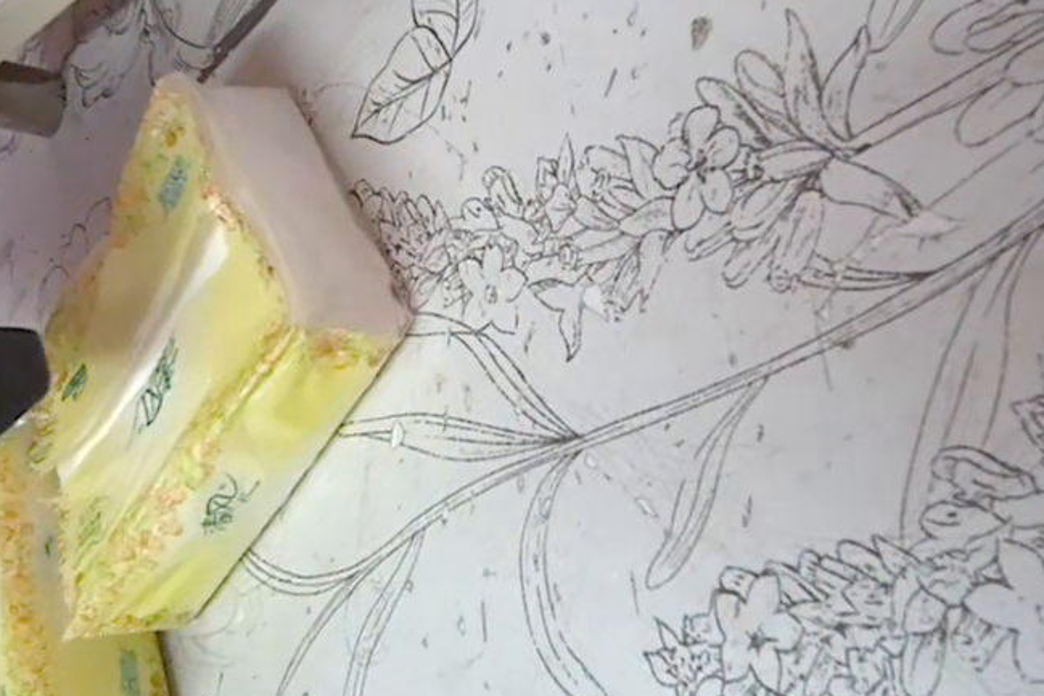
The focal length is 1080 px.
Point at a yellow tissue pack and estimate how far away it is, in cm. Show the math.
Pixel: (224, 331)
Edges: (83, 634), (313, 142)
Apparent span = sqrt((313 - 83)^2 + (634 - 142)^2) = 543 px
Actual span ≈ 14.3 cm
Distance from the camera = focal length * actual span / apparent span = 1080 * 14.3 / 543 = 28.4 cm
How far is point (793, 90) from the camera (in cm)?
21.0
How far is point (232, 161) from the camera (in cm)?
28.6
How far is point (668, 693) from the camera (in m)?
0.21
